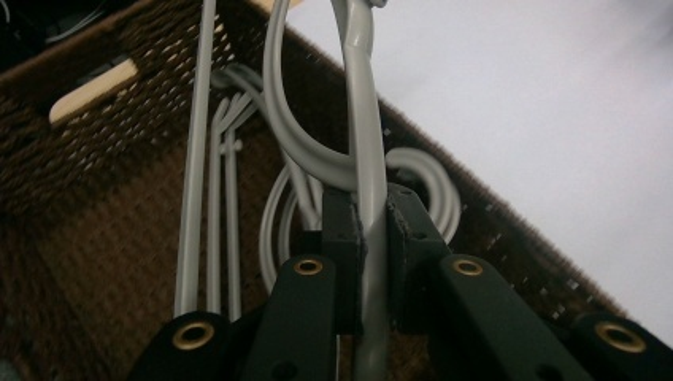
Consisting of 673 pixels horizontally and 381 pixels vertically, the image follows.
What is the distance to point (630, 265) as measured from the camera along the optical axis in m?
0.29

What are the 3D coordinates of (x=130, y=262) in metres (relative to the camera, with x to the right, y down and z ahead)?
(-0.178, 0.062, 0.295)

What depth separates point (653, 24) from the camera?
395 millimetres

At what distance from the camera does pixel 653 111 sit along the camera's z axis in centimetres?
34.7

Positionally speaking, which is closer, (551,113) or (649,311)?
(649,311)

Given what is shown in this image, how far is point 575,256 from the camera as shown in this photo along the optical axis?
29.2cm

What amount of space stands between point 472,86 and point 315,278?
36.0 cm

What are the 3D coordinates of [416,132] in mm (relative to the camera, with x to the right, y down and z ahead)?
(47, -34, 202)

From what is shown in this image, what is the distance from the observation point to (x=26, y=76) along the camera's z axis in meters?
0.25

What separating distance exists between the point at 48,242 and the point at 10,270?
6.7 centimetres

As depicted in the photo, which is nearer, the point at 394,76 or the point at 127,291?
the point at 127,291

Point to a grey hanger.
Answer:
(367, 159)

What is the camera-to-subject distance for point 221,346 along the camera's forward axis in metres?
0.06

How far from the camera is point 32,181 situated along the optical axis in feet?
0.97

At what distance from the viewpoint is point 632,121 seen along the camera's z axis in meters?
0.34

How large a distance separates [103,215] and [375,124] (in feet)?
1.01

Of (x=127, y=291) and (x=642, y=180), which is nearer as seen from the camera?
(x=127, y=291)

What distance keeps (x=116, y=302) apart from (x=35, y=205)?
0.13 m
